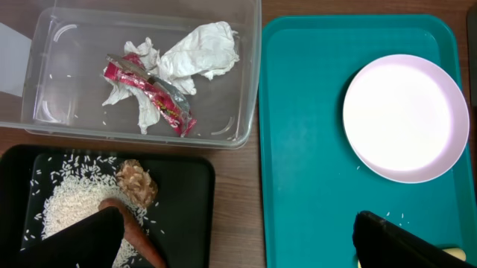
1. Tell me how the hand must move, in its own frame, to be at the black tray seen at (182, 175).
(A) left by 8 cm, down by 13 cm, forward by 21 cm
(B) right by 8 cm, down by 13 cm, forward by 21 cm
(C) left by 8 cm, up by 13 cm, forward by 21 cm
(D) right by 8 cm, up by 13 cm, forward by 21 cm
A
